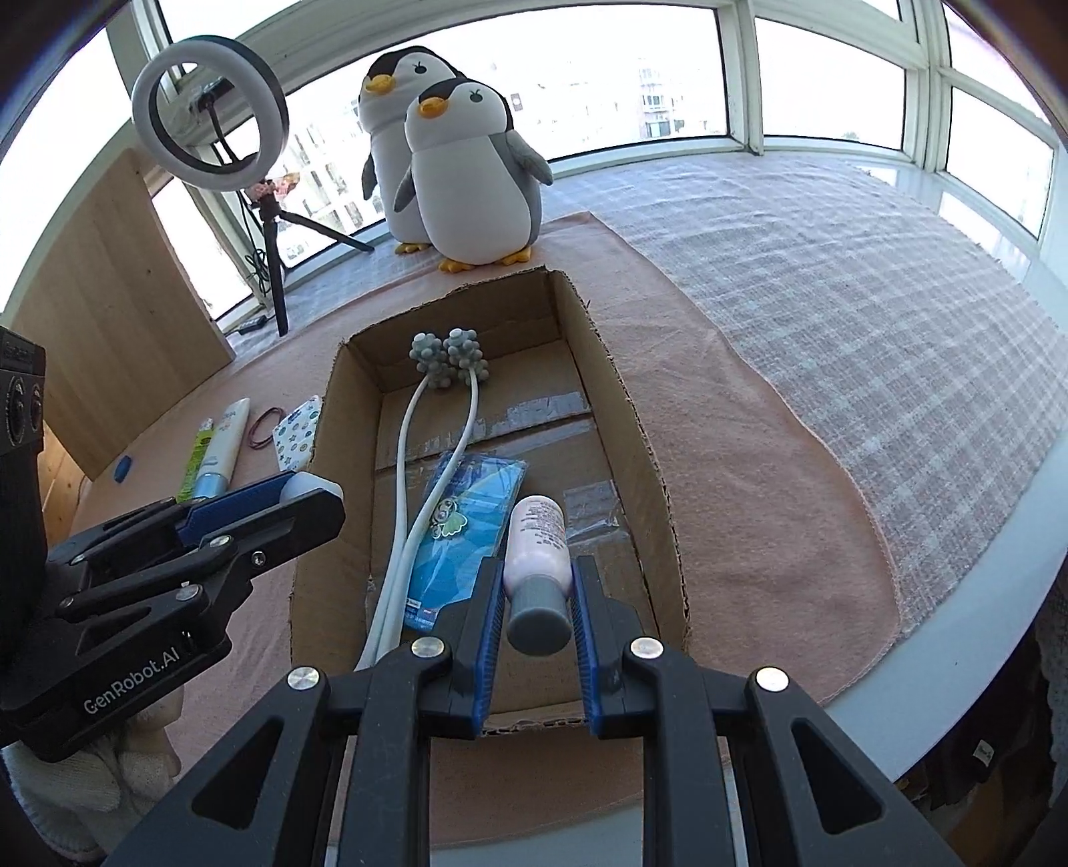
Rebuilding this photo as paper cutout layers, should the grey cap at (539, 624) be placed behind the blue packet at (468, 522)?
No.
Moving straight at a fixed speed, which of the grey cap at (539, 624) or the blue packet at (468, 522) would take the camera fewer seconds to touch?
The grey cap.
